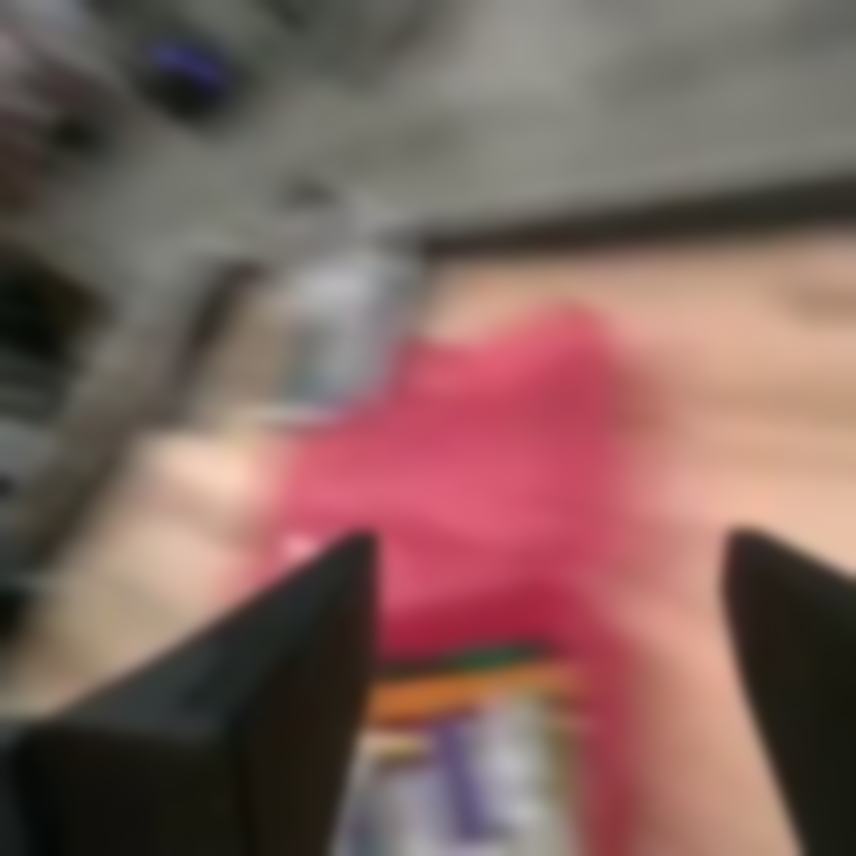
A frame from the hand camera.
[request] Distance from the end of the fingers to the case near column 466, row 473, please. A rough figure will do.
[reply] About 277 mm.
